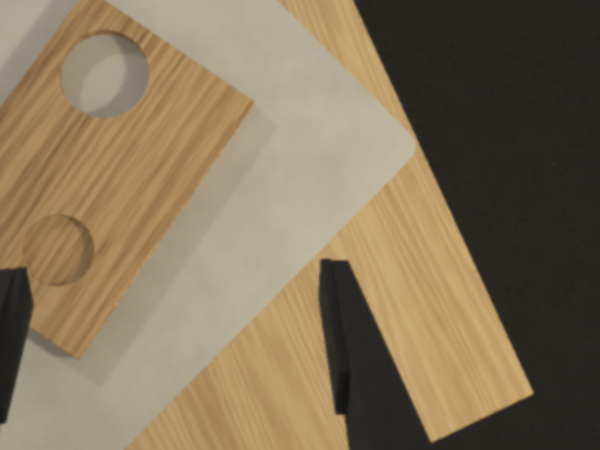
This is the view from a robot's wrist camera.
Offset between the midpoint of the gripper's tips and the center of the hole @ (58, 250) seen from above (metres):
0.068
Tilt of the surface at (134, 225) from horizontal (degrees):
0
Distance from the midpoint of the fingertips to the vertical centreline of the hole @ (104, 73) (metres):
0.122
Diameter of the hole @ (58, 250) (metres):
0.041
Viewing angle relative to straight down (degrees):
9
